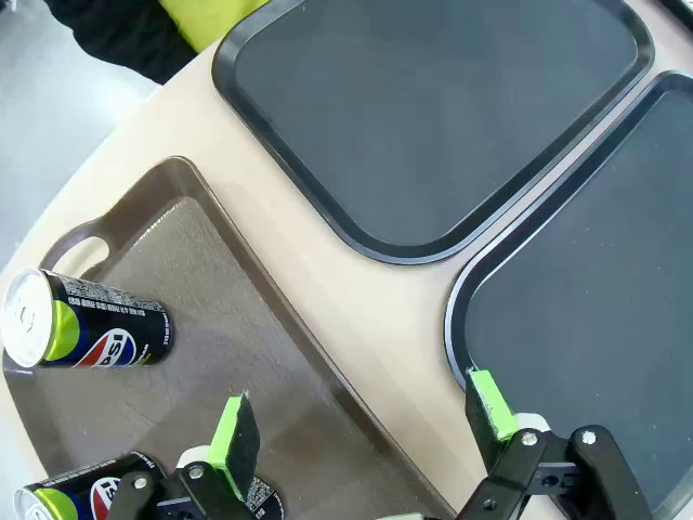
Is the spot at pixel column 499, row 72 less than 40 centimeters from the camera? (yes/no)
yes
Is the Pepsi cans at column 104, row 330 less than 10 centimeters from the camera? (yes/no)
no
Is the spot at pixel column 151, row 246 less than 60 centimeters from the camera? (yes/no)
yes
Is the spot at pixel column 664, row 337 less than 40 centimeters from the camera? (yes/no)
yes
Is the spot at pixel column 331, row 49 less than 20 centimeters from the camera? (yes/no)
no
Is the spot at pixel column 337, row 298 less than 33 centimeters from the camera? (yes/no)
yes
